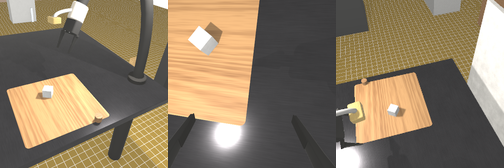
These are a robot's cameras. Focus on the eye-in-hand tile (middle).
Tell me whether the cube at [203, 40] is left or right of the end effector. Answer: left
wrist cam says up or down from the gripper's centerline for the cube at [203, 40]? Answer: up
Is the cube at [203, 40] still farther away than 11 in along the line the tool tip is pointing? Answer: no
